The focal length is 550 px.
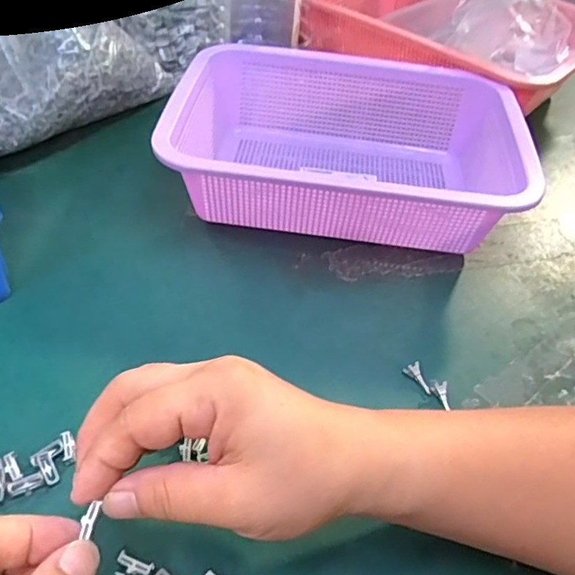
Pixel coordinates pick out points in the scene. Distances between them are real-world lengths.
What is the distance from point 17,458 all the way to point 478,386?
0.859ft

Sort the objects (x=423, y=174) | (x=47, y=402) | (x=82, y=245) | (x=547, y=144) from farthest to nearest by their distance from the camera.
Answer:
(x=547, y=144) → (x=423, y=174) → (x=82, y=245) → (x=47, y=402)

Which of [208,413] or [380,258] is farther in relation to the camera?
[380,258]

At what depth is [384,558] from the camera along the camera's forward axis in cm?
26.6

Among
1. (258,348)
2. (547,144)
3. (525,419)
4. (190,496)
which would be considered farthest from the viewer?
(547,144)

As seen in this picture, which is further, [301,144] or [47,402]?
[301,144]

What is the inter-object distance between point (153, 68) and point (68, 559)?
17.84 inches

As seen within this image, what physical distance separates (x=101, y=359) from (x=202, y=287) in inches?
3.22

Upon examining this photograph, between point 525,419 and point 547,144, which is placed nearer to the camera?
point 525,419

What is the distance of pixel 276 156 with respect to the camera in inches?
19.43

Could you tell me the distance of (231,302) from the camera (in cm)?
37.0

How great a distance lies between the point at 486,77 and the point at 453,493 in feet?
1.213

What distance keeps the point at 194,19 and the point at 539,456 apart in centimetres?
49.9

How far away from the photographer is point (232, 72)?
0.479 metres

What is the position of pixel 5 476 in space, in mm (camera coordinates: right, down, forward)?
(-140, 94, 274)

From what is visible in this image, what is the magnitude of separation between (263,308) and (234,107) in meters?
0.220

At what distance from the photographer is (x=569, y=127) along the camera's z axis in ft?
1.829

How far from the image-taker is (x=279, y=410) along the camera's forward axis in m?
0.207

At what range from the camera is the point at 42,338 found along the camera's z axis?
34.0cm

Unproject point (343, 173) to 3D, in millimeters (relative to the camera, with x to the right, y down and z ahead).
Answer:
(48, -98, 475)

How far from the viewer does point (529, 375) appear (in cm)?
34.7

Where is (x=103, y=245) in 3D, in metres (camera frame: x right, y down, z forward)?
(-0.134, -0.030, 0.404)

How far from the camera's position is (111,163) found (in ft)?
1.539
